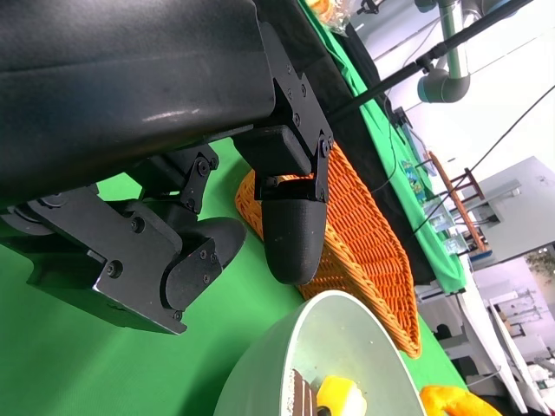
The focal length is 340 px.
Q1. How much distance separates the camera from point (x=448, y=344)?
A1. Approximately 51.1 inches.

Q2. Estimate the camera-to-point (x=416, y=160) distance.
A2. Approximately 54.8 inches.

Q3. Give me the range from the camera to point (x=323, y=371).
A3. Approximately 12.2 inches.

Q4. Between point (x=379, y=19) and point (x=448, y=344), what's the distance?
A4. Approximately 53.8 inches.

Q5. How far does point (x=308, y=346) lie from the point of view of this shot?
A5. Approximately 11.5 inches.

